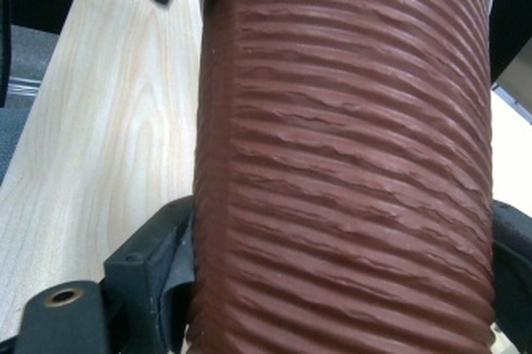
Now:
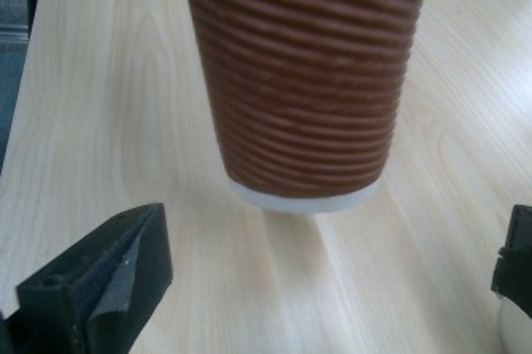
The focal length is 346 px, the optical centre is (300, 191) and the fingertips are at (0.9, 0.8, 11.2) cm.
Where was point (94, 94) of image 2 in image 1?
[89, 154]
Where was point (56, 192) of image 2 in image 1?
[38, 247]
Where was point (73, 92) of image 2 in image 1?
[69, 151]
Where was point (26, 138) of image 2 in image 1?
[16, 192]
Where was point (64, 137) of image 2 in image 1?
[54, 193]
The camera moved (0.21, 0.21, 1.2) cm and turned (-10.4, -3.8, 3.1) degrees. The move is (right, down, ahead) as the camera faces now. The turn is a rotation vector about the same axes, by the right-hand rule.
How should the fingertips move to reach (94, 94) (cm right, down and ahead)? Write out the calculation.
Same point in image 1: (89, 154)
Lens distortion: small
With the camera's turn undone = (89, 154) rotated by (10.4, 3.8, -3.1) degrees = (110, 102)
Parallax in x = 110 - 94 = 16 px
Pixels from centre = 110 - 300 = -190 px
Depth = (focal length · move right - pixels from centre · move ahead) / parallax = (346 · 0.21 - (-190) · 1.2) / 16 = (72.66 - (-228)) / 16 = 300.66 / 16 = 18.8 cm
Right of the camera ≈ -11.3 cm
Down from the camera ≈ -5.4 cm
From the fingertips = (right, down, depth) - fingertips = (-11.3, -5.4, 18.8) - (0.9, 0.8, 11.2) = (-12.2, -6.2, 7.6) cm
Between the fingers? no
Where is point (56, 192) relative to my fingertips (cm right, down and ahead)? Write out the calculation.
Same point in image 1: (38, 247)
Lens distortion: small
With the camera's turn undone = (38, 247) rotated by (10.4, 3.8, -3.1) degrees = (78, 195)
Parallax in x = 78 - 56 = 22 px
Pixels from centre = 78 - 300 = -222 px
Depth = (focal length · move right - pixels from centre · move ahead) / parallax = (346 · 0.21 - (-222) · 1.2) / 22 = (72.66 - (-266.4)) / 22 = 339.06 / 22 = 15.4 cm
Right of the camera = (x - centre x) · depth / focal length = (56 - 300) · 15.4 / 346 = -10.9 cm
Down from the camera = (y - centre y) · depth / focal length = (192 - 191) · 15.4 / 346 = 0.0 cm
From the fingertips = (right, down, depth) - fingertips = (-10.9, 0.0, 15.4) - (0.9, 0.8, 11.2) = (-11.8, -0.8, 4.2) cm
Between the fingers? no
